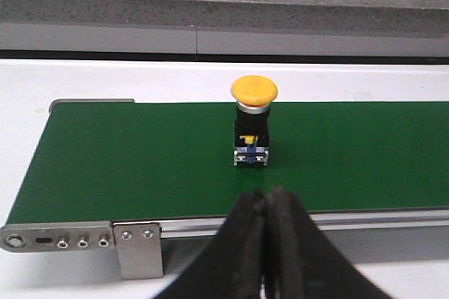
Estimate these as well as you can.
<question>What depth would a depth sensor at the camera report for the yellow button at (251, 90)?
A. 79.3 cm B. 36.2 cm</question>
<answer>B</answer>
<question>How wide must the gripper open to fit around the yellow button at (251, 90)?
A. 1.9 cm B. 3.6 cm C. 7.1 cm D. 13.8 cm</question>
<answer>B</answer>
